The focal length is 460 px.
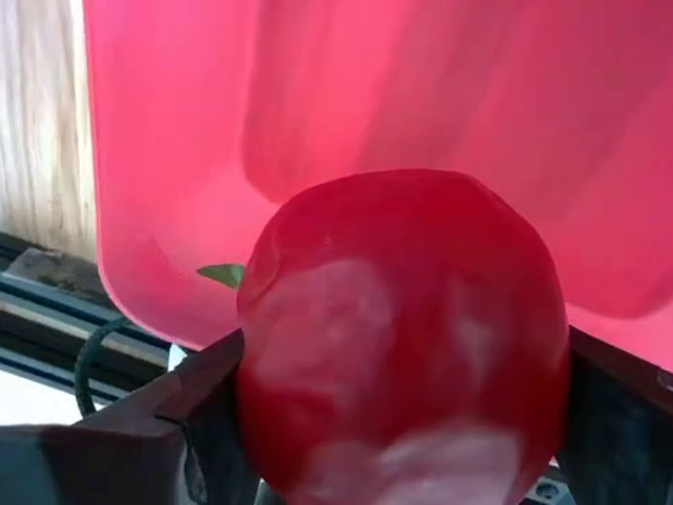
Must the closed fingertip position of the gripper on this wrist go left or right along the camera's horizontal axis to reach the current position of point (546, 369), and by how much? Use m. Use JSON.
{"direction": "right", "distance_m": 0.018}

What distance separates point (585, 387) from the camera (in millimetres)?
76

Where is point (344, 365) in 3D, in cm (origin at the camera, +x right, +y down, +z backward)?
(0.1, 1.7, -6.8)

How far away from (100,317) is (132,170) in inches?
4.81

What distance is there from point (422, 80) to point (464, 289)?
0.092 m

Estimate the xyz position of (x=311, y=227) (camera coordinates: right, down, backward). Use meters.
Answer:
(-0.004, -0.004, -0.077)

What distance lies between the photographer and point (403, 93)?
0.469 feet

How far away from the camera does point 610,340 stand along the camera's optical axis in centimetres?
17.3

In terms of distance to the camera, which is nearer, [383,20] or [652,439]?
[652,439]

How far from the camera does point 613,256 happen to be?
0.158 meters

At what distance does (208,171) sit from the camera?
15.5 cm

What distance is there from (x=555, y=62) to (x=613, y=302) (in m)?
0.094

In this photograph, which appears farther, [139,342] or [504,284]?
[139,342]

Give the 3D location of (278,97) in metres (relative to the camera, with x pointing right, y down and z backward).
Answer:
(-0.019, -0.051, -0.151)

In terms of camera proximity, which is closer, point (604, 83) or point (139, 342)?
point (604, 83)

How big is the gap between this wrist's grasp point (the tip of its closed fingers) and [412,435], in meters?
0.042

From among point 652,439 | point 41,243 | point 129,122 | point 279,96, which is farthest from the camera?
point 41,243

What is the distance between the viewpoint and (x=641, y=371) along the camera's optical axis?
0.231ft

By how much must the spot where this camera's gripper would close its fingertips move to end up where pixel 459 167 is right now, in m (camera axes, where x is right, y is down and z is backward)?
(0.026, -0.049, -0.043)

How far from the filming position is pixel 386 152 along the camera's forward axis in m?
0.154

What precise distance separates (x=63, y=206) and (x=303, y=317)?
0.172 m

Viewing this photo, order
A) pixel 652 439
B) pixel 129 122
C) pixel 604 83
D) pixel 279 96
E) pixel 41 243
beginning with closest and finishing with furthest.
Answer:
pixel 652 439 → pixel 129 122 → pixel 604 83 → pixel 279 96 → pixel 41 243

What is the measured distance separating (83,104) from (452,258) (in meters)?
0.158

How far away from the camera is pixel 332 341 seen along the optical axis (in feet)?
0.228

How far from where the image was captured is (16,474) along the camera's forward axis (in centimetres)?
3.7

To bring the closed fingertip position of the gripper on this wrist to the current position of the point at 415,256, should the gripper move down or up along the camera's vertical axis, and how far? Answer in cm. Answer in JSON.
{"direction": "up", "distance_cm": 2.0}

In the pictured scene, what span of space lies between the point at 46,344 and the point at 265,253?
20.3cm
